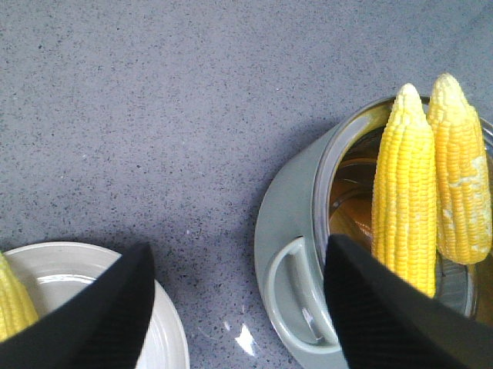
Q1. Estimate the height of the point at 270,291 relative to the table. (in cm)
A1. approximately 12.3 centimetres

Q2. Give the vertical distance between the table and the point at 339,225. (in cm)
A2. approximately 1.5 centimetres

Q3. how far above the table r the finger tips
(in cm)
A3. approximately 23.6 centimetres

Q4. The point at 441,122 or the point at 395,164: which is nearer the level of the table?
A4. the point at 395,164

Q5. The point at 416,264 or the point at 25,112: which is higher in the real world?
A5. the point at 416,264

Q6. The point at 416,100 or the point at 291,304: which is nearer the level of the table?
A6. the point at 291,304

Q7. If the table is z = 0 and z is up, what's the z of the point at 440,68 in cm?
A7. approximately 0.0 centimetres

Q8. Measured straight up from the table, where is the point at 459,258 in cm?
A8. approximately 7.8 centimetres

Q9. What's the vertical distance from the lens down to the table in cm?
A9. approximately 35.3 centimetres

